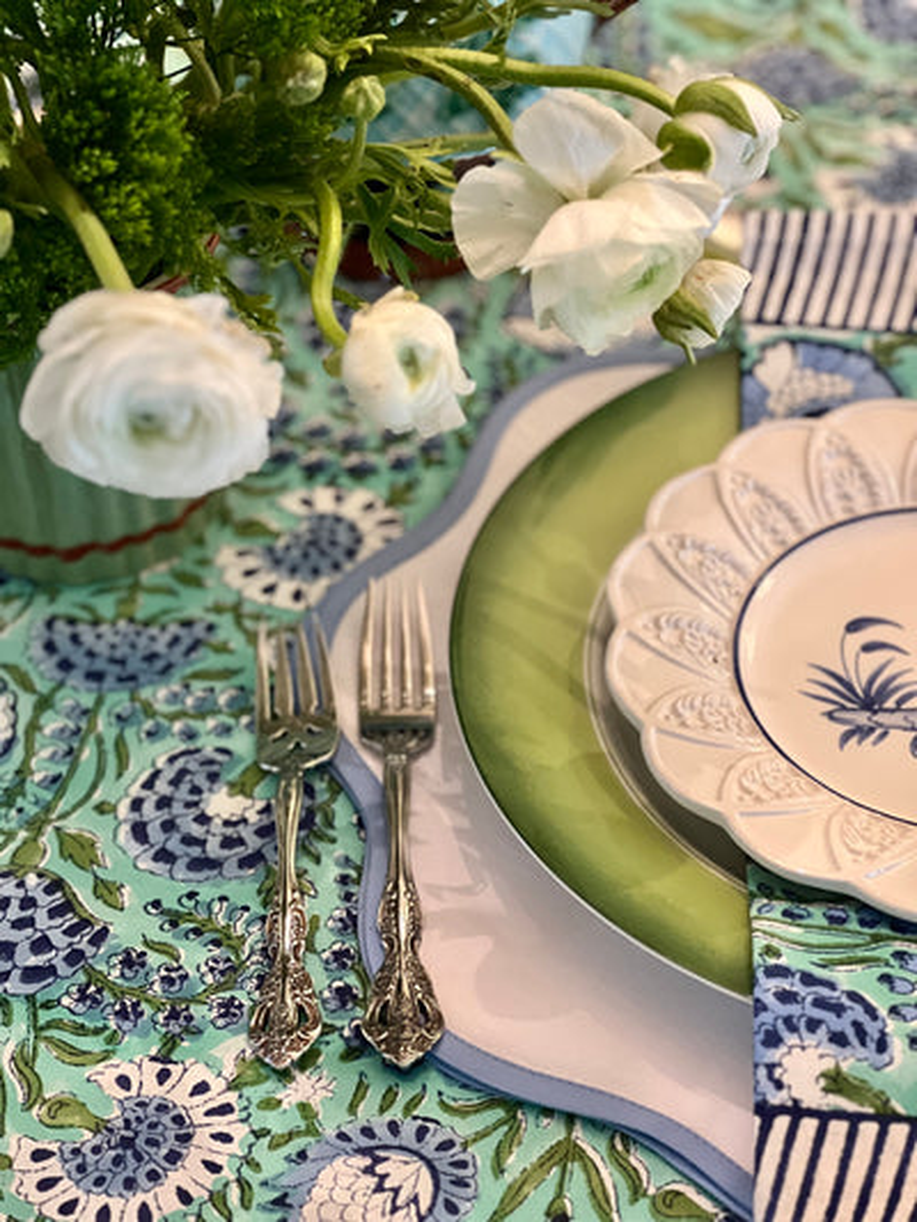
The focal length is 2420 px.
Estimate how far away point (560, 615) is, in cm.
96.3
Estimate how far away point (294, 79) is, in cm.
79.2
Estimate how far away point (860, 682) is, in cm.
92.0
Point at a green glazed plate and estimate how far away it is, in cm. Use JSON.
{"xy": [549, 670], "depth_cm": 94.0}
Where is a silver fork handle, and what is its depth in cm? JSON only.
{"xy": [400, 934], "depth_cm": 86.1}
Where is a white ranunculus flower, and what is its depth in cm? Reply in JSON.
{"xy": [585, 218], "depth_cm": 75.5}
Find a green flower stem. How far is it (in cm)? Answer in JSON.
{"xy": [526, 72], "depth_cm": 80.1}
